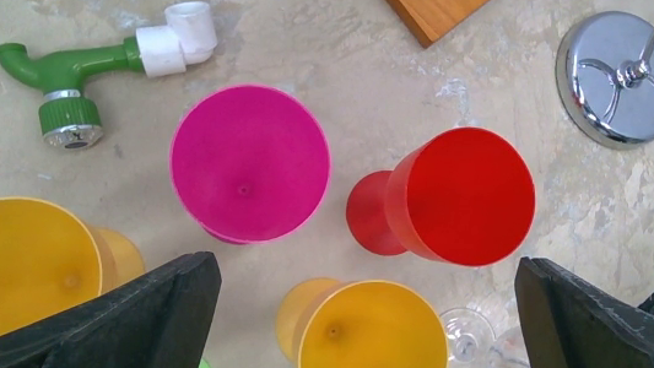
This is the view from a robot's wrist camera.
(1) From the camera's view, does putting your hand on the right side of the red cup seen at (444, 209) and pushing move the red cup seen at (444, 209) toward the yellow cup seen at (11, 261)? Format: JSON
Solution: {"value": "yes"}
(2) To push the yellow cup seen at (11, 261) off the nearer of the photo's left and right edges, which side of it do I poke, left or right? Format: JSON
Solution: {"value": "right"}
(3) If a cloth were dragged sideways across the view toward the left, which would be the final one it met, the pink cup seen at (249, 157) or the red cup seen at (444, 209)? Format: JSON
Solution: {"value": "the pink cup"}
